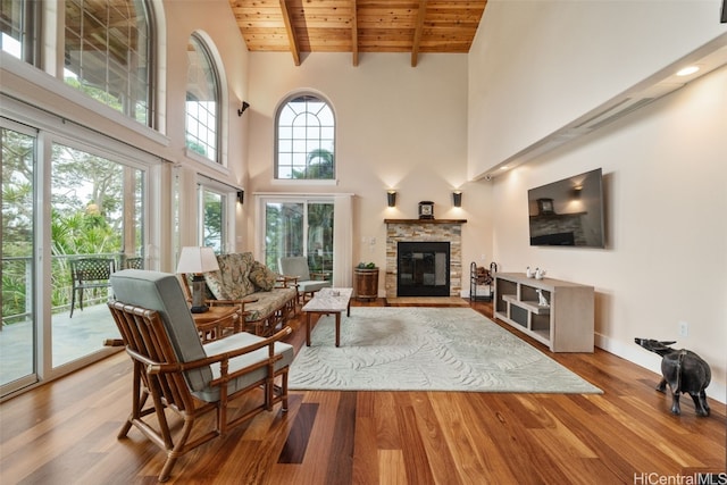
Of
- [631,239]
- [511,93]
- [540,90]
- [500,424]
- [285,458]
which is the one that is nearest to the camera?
[285,458]

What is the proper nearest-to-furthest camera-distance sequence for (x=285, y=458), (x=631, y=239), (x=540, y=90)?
(x=285, y=458) → (x=631, y=239) → (x=540, y=90)

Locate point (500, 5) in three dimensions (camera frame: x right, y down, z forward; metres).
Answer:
(2.18, -3.79, 4.78)

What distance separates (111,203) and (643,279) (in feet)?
17.2

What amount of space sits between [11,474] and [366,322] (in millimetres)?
3266

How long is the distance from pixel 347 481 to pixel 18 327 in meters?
2.71

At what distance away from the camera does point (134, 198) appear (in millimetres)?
3326

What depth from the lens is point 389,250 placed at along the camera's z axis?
6.36m

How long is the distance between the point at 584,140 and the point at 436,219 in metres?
2.98

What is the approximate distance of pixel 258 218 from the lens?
636 cm

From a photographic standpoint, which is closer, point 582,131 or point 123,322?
point 123,322

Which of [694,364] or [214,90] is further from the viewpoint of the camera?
[214,90]

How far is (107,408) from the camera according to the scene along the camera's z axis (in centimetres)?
209

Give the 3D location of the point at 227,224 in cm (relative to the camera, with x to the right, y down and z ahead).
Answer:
(-261, -35, 577)

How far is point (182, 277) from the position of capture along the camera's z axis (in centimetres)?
331

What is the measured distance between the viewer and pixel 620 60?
253 cm

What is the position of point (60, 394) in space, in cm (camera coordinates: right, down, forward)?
(-226, 114, 224)

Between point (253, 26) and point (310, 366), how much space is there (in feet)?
20.8

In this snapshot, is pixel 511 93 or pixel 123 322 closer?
pixel 123 322

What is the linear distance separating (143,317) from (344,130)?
18.6ft

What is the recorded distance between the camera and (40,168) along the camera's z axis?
2.35m

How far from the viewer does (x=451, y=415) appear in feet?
6.65

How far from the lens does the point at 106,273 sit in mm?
2971
